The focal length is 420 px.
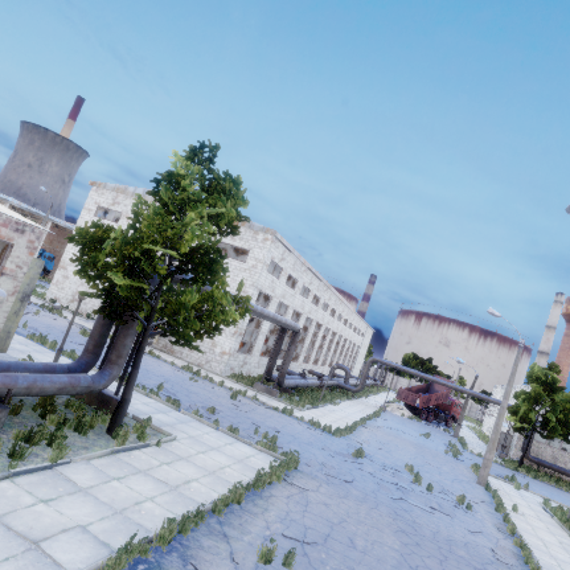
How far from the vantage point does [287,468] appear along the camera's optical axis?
585 inches

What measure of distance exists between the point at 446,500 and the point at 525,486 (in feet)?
47.3

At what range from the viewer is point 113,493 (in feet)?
30.5

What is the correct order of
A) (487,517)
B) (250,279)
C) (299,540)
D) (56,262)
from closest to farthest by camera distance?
1. (299,540)
2. (487,517)
3. (250,279)
4. (56,262)

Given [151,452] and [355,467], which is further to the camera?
[355,467]

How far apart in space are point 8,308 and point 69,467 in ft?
20.7

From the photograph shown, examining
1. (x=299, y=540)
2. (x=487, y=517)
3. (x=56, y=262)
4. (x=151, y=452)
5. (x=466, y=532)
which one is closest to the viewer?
(x=299, y=540)

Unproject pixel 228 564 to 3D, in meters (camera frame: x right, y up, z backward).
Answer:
(-1.09, -5.36, -8.14)

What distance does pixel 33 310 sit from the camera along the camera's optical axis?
30.4m

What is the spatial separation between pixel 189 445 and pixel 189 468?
78.6 inches

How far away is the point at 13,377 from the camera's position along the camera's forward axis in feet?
34.8

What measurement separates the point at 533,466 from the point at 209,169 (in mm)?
45272

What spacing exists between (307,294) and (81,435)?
33.1 meters

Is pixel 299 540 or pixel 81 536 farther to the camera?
pixel 299 540

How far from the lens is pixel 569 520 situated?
21.7 meters

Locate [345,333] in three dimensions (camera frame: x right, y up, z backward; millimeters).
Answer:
(9542, -7692, -65833)

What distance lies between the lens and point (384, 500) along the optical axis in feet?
50.5

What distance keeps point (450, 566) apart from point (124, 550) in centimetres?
914

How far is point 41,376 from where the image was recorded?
449 inches

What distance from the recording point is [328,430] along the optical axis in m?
23.9

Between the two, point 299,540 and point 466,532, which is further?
point 466,532

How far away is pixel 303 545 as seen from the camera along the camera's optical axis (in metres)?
9.95

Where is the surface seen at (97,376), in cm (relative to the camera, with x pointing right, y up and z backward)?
(-583, -285, -1331)
